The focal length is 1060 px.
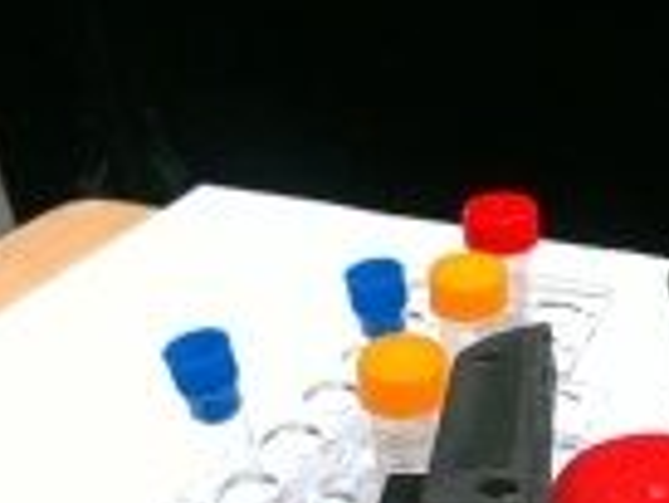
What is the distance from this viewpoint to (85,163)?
1.607 m

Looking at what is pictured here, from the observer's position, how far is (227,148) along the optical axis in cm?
143.9

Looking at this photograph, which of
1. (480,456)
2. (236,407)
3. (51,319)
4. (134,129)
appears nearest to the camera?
(480,456)

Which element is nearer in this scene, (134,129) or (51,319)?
(51,319)

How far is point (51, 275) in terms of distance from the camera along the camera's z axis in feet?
2.036

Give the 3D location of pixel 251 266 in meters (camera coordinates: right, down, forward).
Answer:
(-0.040, 0.009, 0.569)

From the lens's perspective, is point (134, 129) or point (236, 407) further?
point (134, 129)

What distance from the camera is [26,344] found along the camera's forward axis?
519mm

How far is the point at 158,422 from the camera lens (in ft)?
1.474

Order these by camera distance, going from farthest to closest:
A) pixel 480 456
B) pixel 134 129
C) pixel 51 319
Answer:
1. pixel 134 129
2. pixel 51 319
3. pixel 480 456

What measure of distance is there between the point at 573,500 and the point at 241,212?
54.8 centimetres

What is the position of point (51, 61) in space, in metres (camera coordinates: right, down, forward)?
(-0.356, -0.242, 1.535)

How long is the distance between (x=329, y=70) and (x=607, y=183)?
1.195 ft

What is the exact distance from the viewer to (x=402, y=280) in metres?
0.292

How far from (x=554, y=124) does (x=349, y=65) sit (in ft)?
0.874

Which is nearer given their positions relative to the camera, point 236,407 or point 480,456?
point 480,456

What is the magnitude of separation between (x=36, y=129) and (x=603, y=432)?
1.303m

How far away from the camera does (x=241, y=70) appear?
1.351 m

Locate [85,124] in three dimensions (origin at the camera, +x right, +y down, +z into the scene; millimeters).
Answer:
(-326, -167, 1580)

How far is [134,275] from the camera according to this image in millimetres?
569

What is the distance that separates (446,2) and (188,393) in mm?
886

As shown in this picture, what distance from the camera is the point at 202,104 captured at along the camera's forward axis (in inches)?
56.69

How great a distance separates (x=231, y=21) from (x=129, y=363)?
0.891 metres
